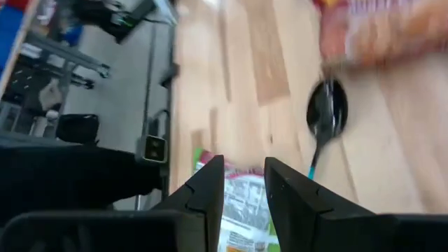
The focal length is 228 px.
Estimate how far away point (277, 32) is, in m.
0.318
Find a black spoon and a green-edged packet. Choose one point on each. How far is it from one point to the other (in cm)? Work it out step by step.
Black spoon: pixel (328, 111), depth ≈ 22.3 cm
Green-edged packet: pixel (241, 209), depth ≈ 23.8 cm
Difference across the image ≈ 13.2 cm
Depth difference = 23.8 − 22.3 = 1.5 cm
Total distance = √(difference across the image² + depth difference²) = √(13.2² + 1.5²) = 13.3 cm
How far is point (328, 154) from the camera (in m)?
0.231
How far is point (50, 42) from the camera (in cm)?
273.3
